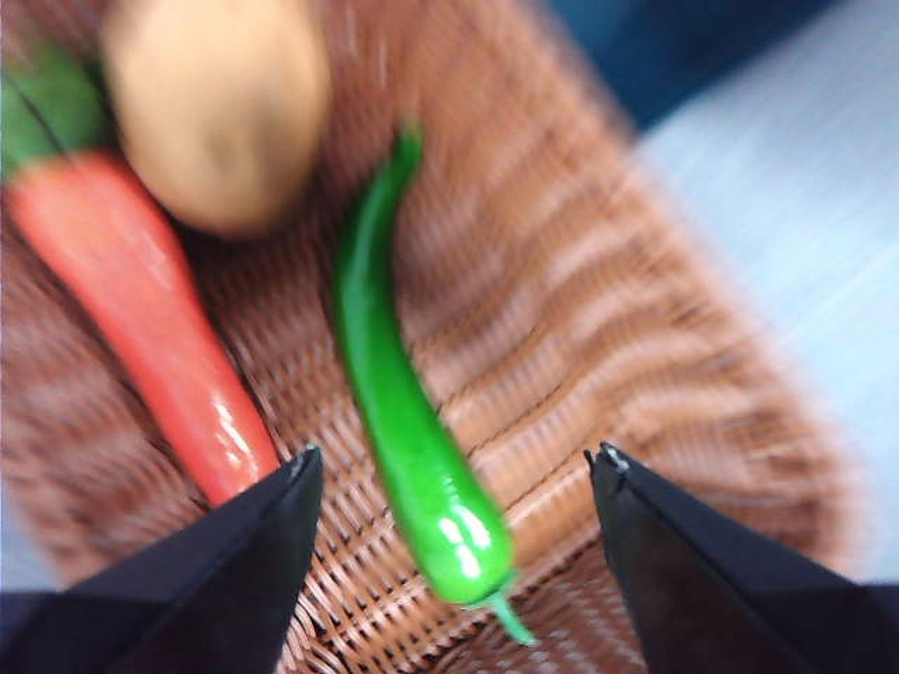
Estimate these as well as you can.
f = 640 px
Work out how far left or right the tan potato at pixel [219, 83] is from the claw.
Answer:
left 6.9 cm
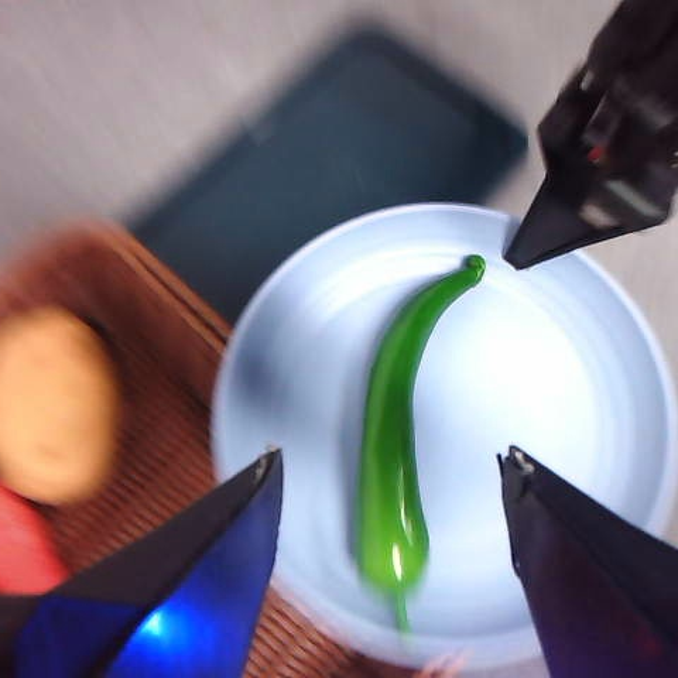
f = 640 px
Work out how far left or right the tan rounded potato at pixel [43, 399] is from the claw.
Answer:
left 16.5 cm
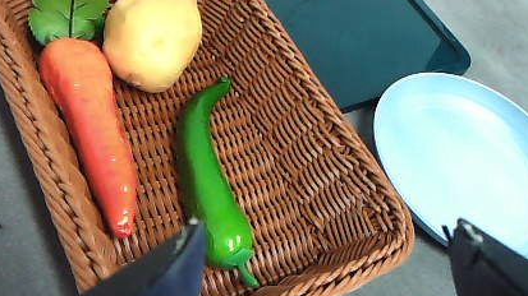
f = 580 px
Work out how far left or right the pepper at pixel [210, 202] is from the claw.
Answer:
left 7.1 cm
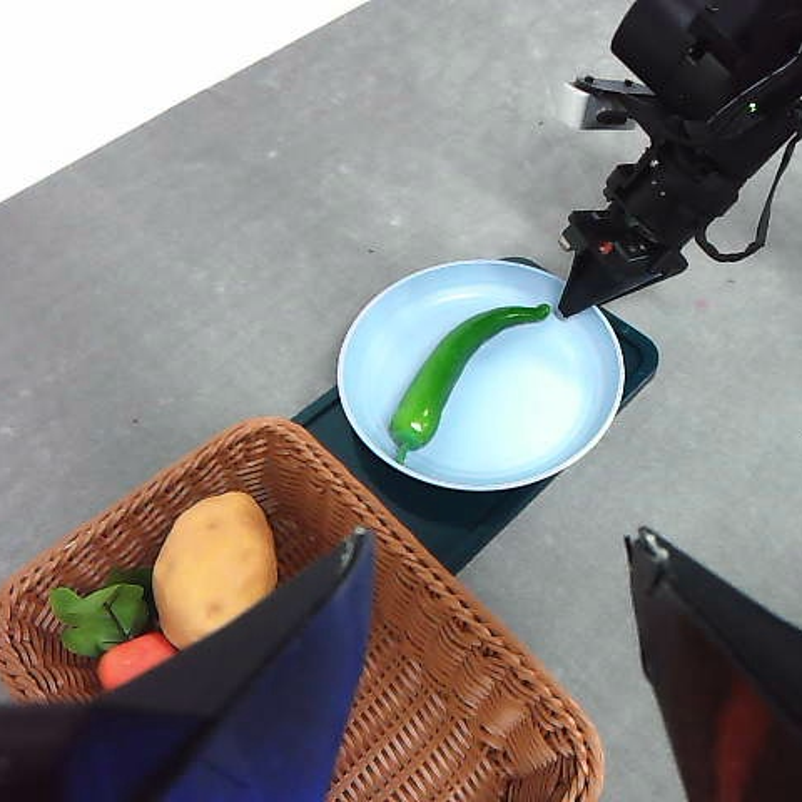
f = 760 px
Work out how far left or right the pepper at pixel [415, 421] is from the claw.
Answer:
left 5.9 cm
